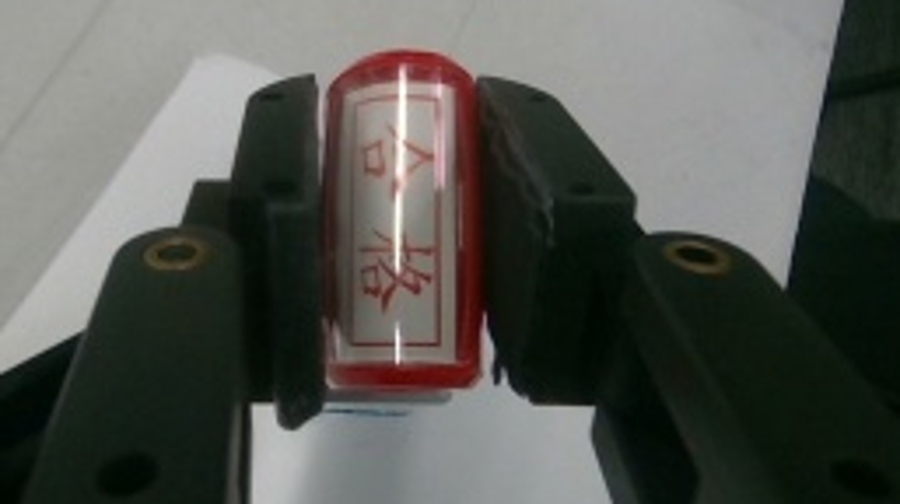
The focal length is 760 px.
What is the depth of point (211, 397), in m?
0.061
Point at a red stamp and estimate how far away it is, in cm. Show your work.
Pixel: (400, 222)
Opposite edges: (402, 50), (402, 390)
Size in pixels = 390 - 50 = 340 px
Physical size ≈ 4.7 cm
Depth = focal length · physical size / size in pixels = 760 · 4.7 / 340 = 10.5 cm
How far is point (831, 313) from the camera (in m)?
0.288
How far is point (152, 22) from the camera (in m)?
0.207
